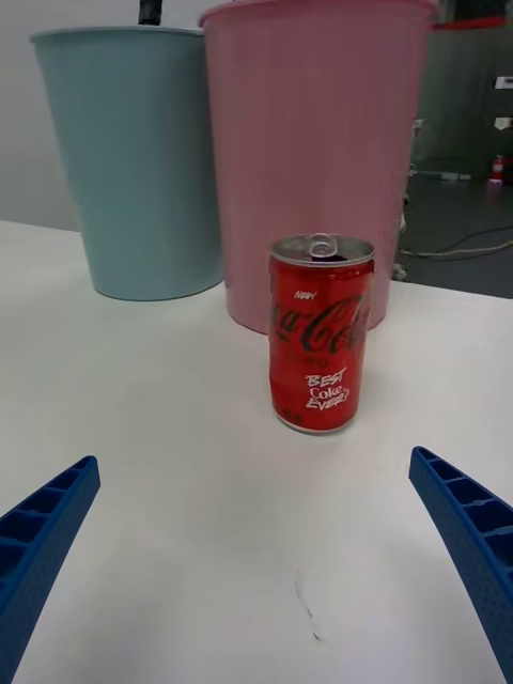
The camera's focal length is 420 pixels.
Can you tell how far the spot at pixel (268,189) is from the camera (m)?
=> ~0.286 m
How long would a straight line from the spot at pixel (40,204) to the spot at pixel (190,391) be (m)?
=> ~1.487 m
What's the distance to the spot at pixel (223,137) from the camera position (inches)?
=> ~11.6 in
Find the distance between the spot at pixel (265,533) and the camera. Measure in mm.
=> ~187 mm
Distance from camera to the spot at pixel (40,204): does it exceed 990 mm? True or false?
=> True
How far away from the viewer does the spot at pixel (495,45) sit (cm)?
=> ~517.4 cm
